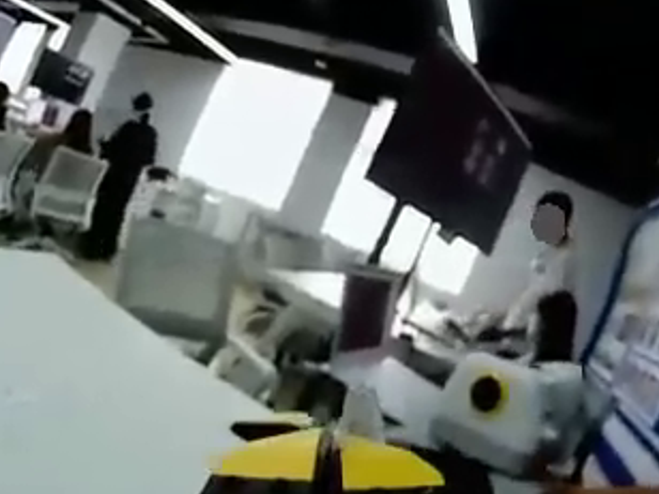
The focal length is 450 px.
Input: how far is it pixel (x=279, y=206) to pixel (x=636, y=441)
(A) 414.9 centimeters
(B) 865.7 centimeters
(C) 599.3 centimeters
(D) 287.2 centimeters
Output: A
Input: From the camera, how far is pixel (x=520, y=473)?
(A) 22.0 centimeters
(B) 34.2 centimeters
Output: A
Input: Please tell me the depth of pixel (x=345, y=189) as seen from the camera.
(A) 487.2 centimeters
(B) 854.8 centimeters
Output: A
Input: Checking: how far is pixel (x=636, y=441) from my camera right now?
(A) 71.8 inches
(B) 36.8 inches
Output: A
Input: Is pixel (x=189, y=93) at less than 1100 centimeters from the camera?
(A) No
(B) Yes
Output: B
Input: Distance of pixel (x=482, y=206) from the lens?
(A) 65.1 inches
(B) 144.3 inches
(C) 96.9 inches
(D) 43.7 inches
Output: D
